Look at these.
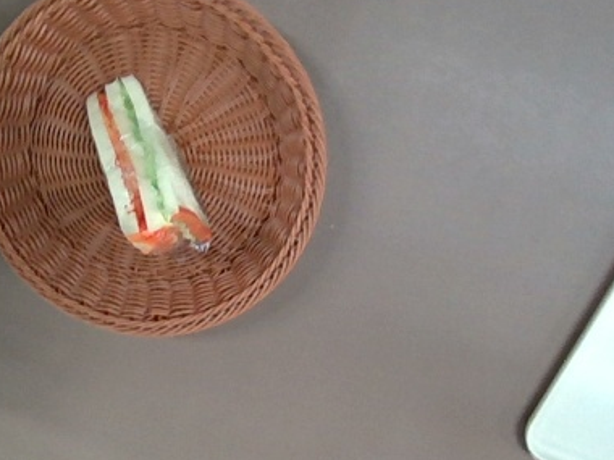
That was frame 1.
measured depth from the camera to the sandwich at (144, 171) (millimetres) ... 451
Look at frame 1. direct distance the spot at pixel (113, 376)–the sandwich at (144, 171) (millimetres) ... 249
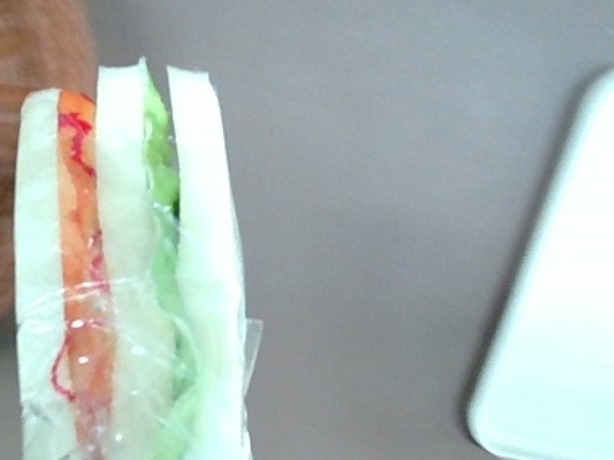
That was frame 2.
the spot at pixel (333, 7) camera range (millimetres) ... 370
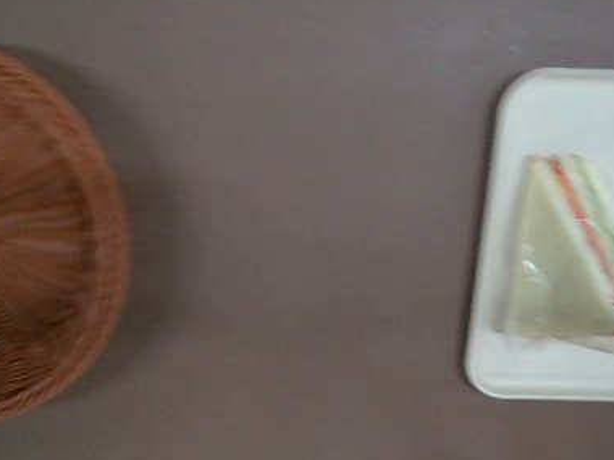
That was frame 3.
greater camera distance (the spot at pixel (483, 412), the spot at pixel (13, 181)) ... spot at pixel (483, 412)
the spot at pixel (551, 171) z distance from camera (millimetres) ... 503
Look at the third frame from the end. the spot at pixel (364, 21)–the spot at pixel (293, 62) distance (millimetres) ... 85
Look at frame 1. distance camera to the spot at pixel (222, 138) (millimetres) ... 531
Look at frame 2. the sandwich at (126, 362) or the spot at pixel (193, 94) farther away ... spot at pixel (193, 94)
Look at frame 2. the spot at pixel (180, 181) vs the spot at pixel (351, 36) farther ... spot at pixel (351, 36)
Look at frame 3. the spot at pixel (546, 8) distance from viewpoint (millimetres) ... 480
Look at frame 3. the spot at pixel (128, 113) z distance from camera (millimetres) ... 470
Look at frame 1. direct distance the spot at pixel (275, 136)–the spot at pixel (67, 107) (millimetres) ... 179
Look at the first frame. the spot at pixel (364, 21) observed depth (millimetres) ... 527
